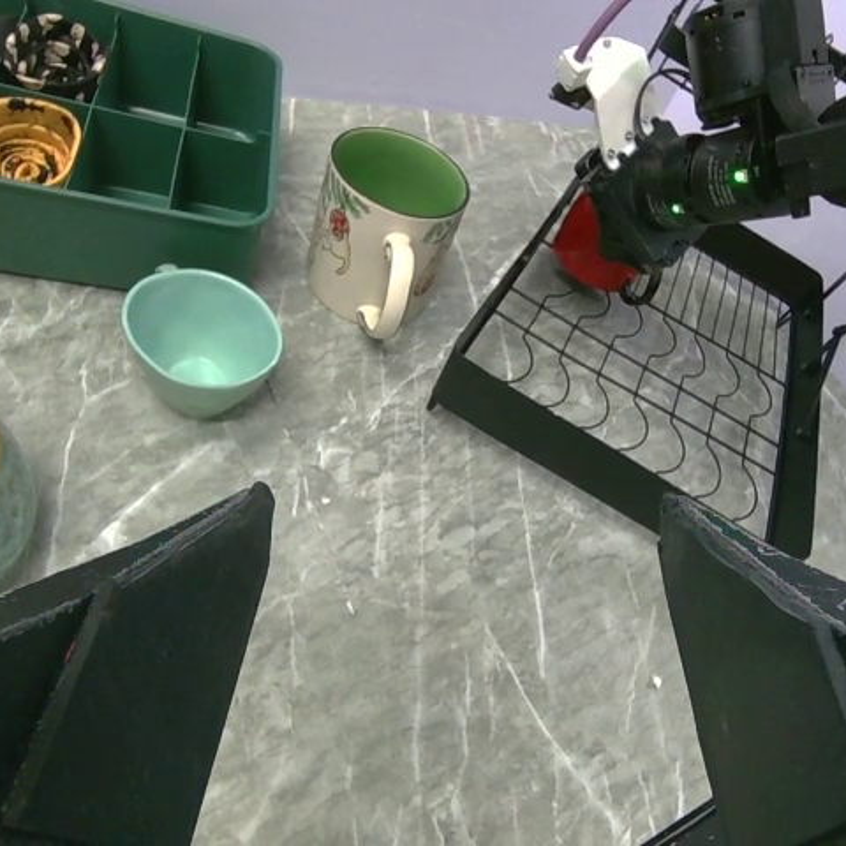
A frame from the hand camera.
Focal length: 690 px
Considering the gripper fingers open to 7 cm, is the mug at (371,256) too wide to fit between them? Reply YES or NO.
YES
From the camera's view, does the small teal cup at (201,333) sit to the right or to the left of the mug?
left
